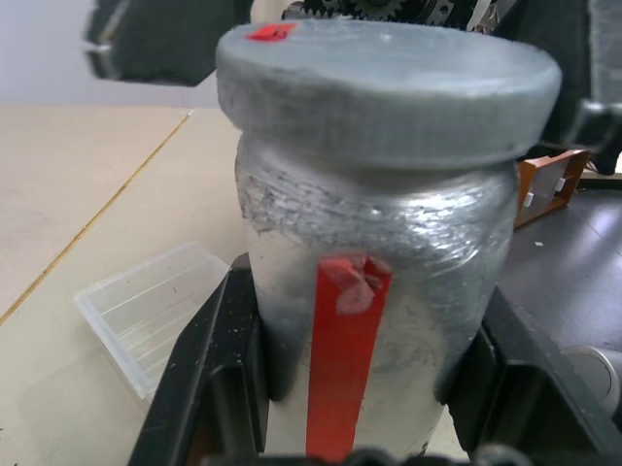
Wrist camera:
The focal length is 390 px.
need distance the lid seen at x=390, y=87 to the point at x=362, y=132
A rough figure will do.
~7 millimeters

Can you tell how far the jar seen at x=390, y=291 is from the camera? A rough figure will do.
~56 millimeters

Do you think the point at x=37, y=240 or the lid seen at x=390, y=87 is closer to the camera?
The lid seen at x=390, y=87

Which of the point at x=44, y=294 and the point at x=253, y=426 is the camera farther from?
The point at x=44, y=294

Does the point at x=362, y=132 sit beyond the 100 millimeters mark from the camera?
No

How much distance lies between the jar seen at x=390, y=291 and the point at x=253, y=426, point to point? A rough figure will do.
~35 millimeters

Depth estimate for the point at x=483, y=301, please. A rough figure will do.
~61 millimeters

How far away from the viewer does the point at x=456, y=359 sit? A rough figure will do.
~66 millimeters

